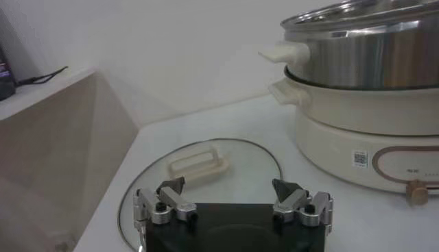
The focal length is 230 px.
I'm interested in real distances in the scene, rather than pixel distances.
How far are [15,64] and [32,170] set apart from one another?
354 mm

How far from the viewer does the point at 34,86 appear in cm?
51.6

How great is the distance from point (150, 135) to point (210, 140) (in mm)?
203

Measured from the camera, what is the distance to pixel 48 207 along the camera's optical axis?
828 mm

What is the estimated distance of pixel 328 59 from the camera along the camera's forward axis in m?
0.252

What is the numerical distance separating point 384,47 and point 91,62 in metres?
0.660

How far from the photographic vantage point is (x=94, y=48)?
601 millimetres

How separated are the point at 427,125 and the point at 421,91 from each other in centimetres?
4.4

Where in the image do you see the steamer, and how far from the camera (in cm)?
(363,47), 21.9 cm

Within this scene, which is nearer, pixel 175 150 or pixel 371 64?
pixel 371 64

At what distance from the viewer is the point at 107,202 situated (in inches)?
15.95

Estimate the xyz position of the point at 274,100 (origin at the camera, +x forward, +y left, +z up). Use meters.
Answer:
(0.631, -0.150, 0.074)

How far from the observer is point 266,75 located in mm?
658

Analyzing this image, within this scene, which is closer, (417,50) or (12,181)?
(417,50)

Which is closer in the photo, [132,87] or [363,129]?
[363,129]

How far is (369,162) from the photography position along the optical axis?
10.82 inches

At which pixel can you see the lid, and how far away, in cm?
(254, 164), 40.5 cm

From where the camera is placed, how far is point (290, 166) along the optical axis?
1.250 ft

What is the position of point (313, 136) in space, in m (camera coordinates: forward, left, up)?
(0.333, -0.137, -0.014)
